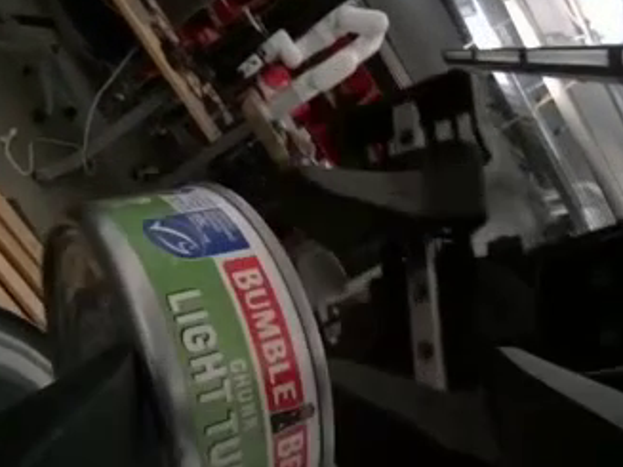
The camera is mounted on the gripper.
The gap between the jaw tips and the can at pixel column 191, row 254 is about 3.3 centimetres.
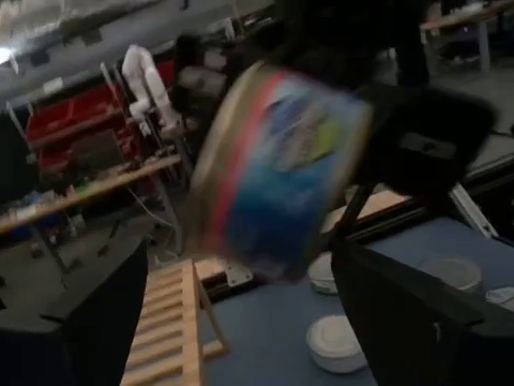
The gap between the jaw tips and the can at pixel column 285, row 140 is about 4.0 centimetres.
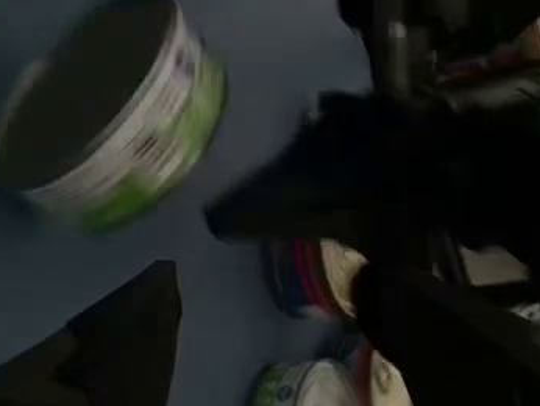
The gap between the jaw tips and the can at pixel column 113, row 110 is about 7.8 centimetres.
